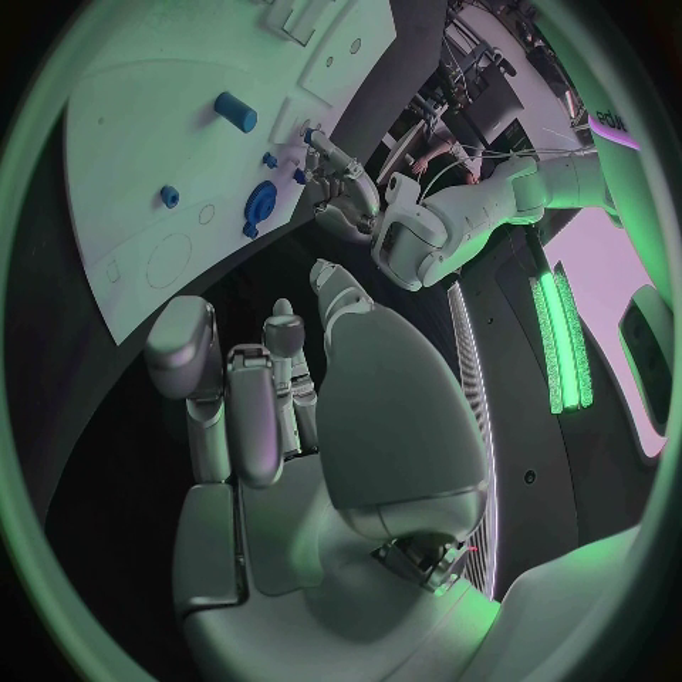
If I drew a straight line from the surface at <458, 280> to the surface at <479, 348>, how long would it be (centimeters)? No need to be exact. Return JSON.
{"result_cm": 132}
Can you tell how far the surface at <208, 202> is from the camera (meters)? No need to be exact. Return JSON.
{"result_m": 0.17}
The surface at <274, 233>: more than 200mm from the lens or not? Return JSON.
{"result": true}
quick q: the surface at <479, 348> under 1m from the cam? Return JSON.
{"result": false}
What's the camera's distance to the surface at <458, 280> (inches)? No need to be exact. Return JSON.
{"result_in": 102}
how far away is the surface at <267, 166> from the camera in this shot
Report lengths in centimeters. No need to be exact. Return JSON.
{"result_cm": 22}
